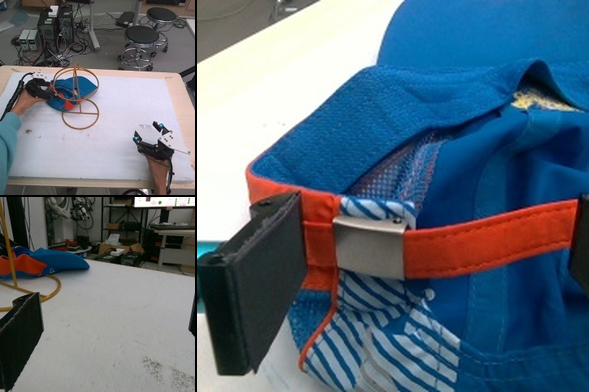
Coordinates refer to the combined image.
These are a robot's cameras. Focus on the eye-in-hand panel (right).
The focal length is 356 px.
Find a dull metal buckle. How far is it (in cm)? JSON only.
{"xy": [372, 245], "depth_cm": 9.5}
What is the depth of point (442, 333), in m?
0.092
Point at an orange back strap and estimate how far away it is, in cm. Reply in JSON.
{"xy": [481, 241], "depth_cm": 9.5}
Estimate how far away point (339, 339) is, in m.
0.102
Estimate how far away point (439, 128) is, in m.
0.141
